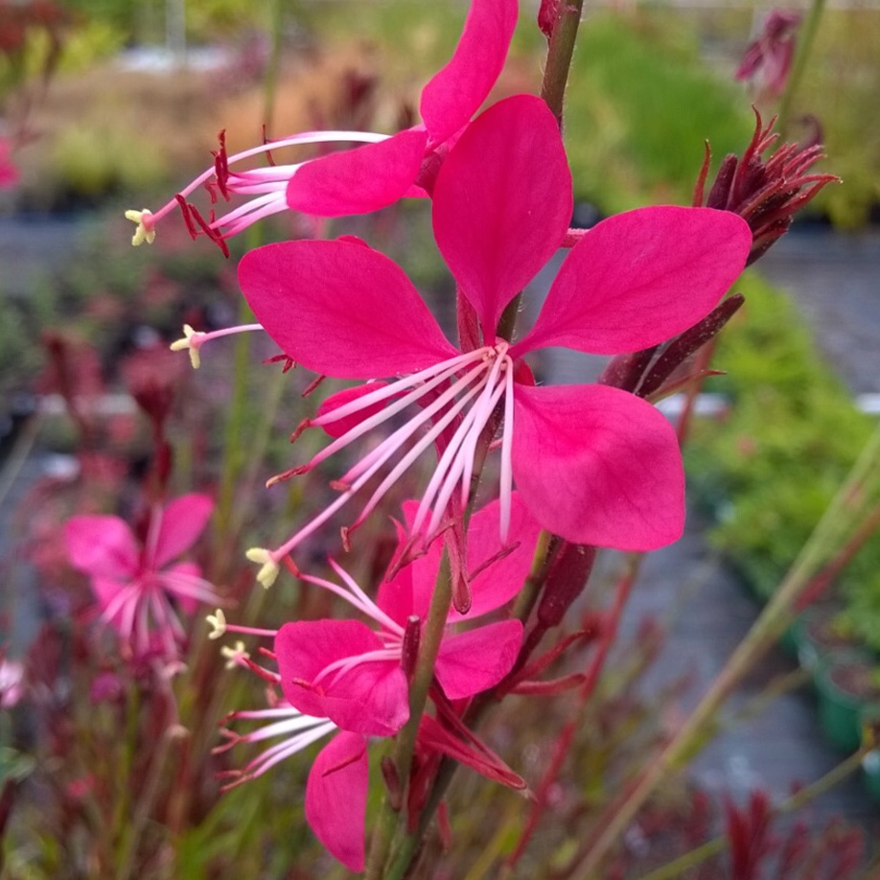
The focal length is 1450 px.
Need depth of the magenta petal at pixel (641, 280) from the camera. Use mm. 95 millimetres
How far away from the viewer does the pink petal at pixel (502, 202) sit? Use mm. 95 millimetres
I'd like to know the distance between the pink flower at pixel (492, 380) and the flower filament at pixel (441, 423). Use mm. 5 millimetres
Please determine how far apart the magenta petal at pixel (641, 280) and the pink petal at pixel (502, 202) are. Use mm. 11 millimetres
